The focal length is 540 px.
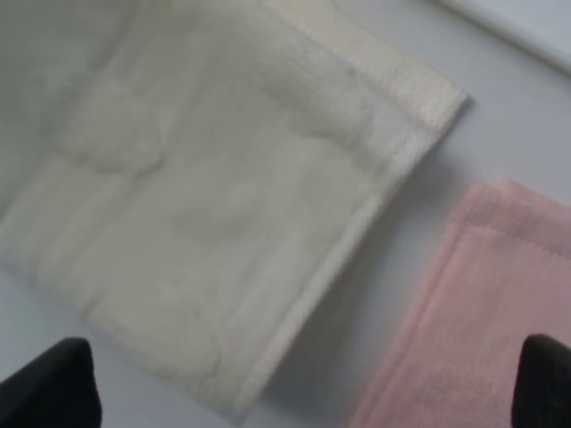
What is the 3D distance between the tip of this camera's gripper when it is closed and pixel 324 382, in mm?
75

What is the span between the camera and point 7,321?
191mm

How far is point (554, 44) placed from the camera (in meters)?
0.170

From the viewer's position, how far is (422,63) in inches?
6.83

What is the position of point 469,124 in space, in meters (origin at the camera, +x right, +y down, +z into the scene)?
(0.058, -0.029, 0.174)

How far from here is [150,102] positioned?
18.1 centimetres

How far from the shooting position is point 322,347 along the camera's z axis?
18.7 cm

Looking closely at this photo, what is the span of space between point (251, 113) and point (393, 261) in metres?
0.068

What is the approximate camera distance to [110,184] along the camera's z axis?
0.184 meters

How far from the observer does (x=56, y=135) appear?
0.602 ft

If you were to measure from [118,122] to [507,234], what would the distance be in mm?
133

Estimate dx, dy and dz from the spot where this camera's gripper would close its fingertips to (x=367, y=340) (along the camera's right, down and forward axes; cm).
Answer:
(2.4, 1.2, 6.5)

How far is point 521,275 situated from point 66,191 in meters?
0.154

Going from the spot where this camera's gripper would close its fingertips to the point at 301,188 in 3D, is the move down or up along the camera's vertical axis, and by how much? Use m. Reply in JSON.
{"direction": "up", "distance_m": 0.039}

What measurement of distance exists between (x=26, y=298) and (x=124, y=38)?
0.094m

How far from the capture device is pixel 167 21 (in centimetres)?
17.8

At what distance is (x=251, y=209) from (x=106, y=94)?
0.061 m

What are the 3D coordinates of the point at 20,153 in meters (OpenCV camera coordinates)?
(-0.089, -0.021, 0.183)

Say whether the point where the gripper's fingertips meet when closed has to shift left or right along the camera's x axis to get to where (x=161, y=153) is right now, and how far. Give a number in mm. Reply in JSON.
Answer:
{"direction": "left", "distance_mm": 45}

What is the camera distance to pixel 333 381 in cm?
18.9

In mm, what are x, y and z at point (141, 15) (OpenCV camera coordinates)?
(-47, -65, 178)
